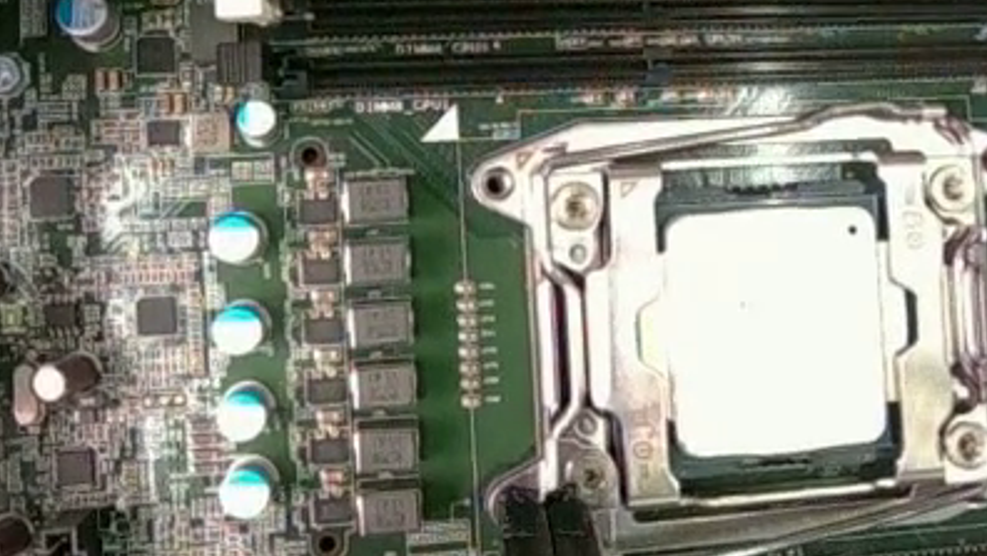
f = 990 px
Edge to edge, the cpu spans 4.1 centimeters.
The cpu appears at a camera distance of 17.4 centimeters.
